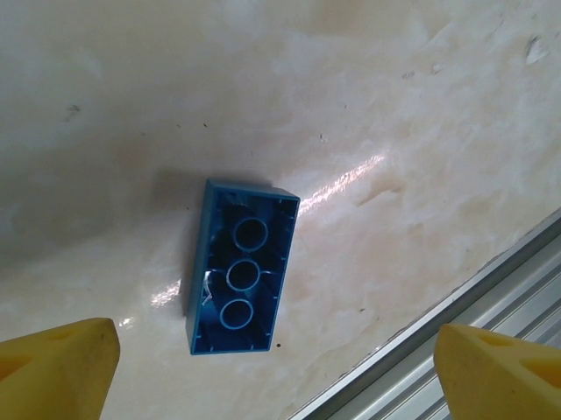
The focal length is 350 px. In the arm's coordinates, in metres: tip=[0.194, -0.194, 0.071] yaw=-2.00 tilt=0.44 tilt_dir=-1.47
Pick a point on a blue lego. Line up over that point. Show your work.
Blue lego: pixel (248, 220)
Spot straight below the gripper: (239, 282)
Gap right in the picture ≈ 0.005 m
Gap up in the picture ≈ 0.023 m
Picture right, in the arm's axes = (cos(yaw), sin(yaw)) = (cos(-2.00), sin(-2.00)) = (-0.416, -0.909)
Picture up, in the arm's axes = (-sin(yaw), cos(yaw)) = (0.909, -0.416)
Move = gap right * picture right + gap up * picture up = 0.005 * (-0.416, -0.909) + 0.023 * (0.909, -0.416) = (0.019, -0.014) m
New position = tip + move = (0.194, -0.194) + (0.019, -0.014) = (0.213, -0.208) m
Length of the move = sqrt(0.019^2 + (-0.014)^2) = 0.024 m
Lined up before moving (within 0.02 m)? 0.024 >= 0.02, so no
